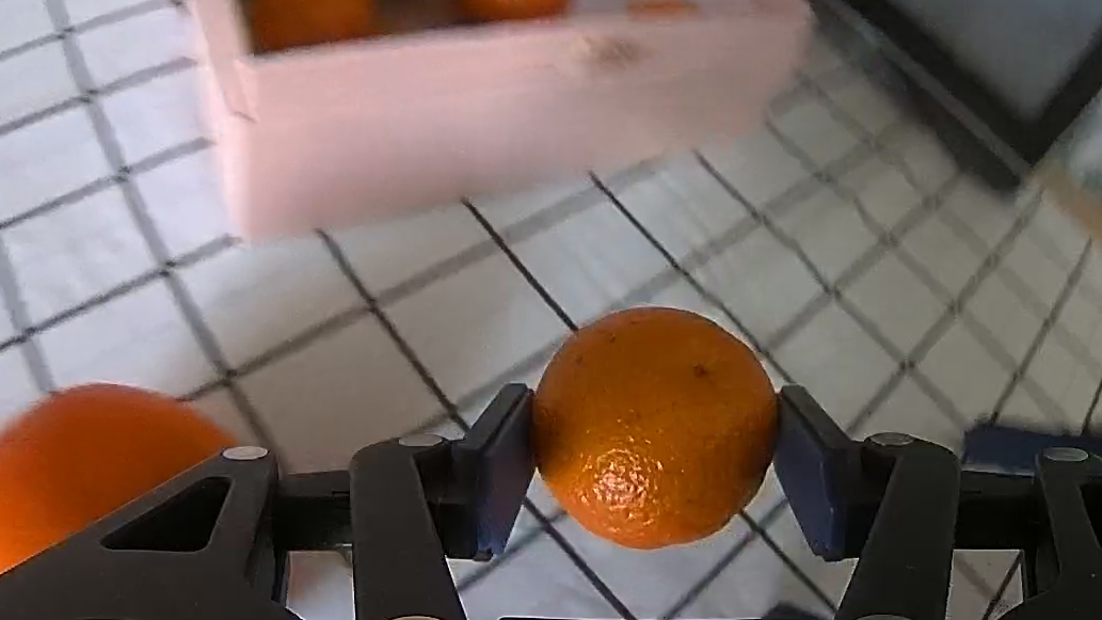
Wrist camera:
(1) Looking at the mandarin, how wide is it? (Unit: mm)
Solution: approximately 39 mm
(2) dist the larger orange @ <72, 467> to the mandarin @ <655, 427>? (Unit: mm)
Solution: approximately 98 mm
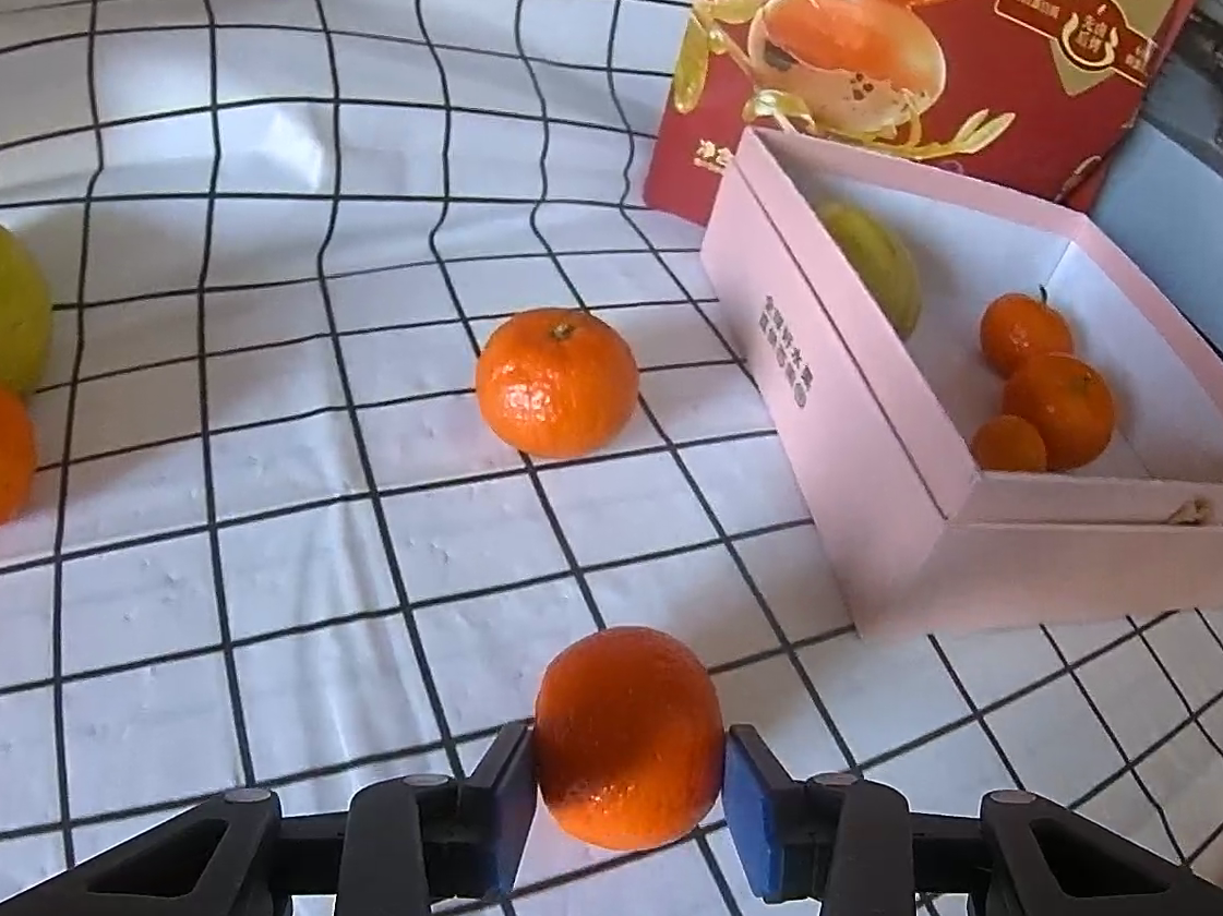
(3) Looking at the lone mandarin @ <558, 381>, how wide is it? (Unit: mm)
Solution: approximately 46 mm
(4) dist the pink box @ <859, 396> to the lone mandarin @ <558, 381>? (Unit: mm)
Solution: approximately 85 mm
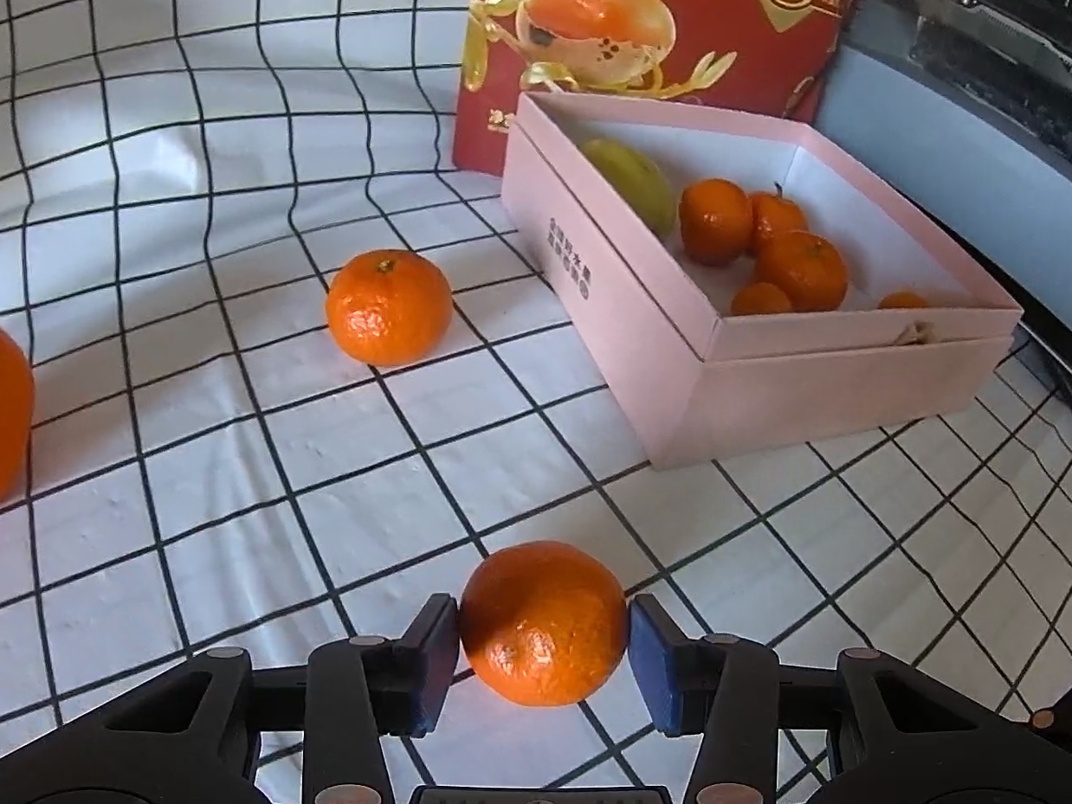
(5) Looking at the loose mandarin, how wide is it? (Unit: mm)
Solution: approximately 47 mm
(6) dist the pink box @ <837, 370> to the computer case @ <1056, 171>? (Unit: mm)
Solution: approximately 261 mm
